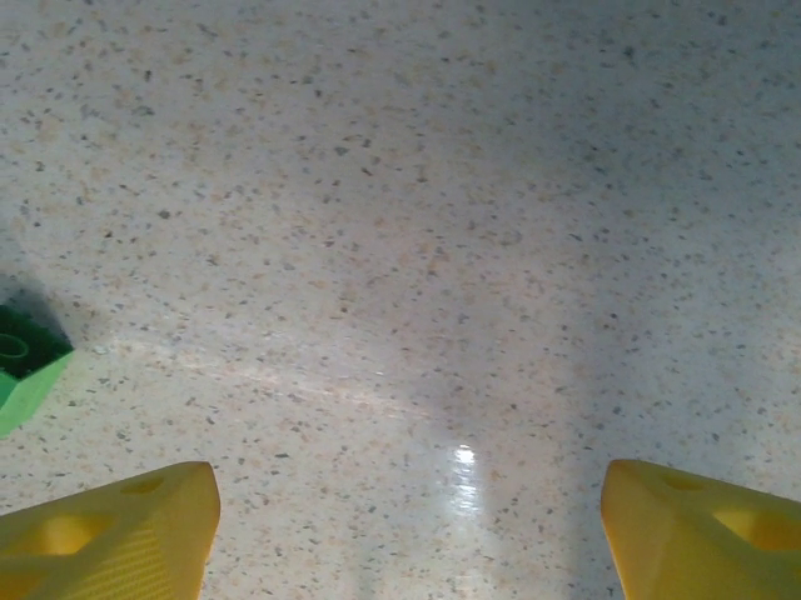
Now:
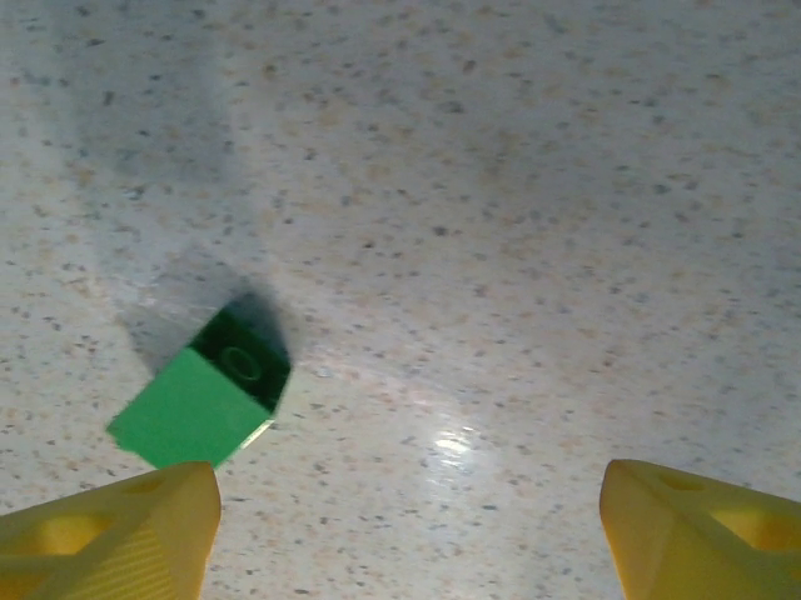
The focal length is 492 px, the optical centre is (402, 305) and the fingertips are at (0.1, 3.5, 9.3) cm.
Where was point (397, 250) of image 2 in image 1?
[133, 235]
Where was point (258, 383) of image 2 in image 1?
[23, 359]
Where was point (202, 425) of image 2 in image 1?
out of view
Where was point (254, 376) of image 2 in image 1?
[20, 354]
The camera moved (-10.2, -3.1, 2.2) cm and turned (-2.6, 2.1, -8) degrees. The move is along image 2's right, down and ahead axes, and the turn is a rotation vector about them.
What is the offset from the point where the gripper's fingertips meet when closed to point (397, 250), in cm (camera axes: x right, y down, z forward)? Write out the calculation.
Match in image 1: (133, 235)
Lens distortion: small
Without the rotation = (133, 235) rotated by (2.6, -2.1, 8) degrees = (121, 171)
Shift in x = 121 − 397 = -276 px
Pixels from centre = 121 − 402 = -281 px
Depth = (focal length × move right − pixels from centre × move ahead) / shift = (492 × (-10.2) − (-281) × 2.2) / (-276) = (-5018.4 − (-618.2)) / (-276) = -4400.2 / (-276) = 15.9 cm
Right of the camera = (x − centre x) × depth / focal length = (397 − 402) × 15.9 / 492 = -0.2 cm
Down from the camera = (y − centre y) × depth / focal length = (250 − 305) × 15.9 / 492 = -1.8 cm
Offset = (right, down, depth) − fingertips = (-0.2, -1.8, 15.9) − (0.1, 3.5, 9.3) = (-0.3, -5.3, 6.6) cm
Would the fingertips close on that exact spot? no
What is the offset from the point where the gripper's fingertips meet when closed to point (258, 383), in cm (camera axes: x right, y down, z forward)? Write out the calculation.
Match in image 1: (23, 359)
Lens distortion: small
Without the rotation = (23, 359) rotated by (2.6, -2.1, 8) degrees = (-8, 282)
Shift in x = -8 − 258 = -266 px
Pixels from centre = -8 − 402 = -410 px
Depth = (focal length × move right − pixels from centre × move ahead) / shift = (492 × (-10.2) − (-410) × 2.2) / (-266) = (-5018.4 − (-902)) / (-266) = -4116.4 / (-266) = 15.5 cm
Right of the camera = (x − centre x) × depth / focal length = (258 − 402) × 15.5 / 492 = -4.5 cm
Down from the camera = (y − centre y) × depth / focal length = (383 − 305) × 15.5 / 492 = 2.5 cm
Offset = (right, down, depth) − fingertips = (-4.5, 2.5, 15.5) − (0.1, 3.5, 9.3) = (-4.6, -1.0, 6.2) cm
Would the fingertips close on that exact spot? no
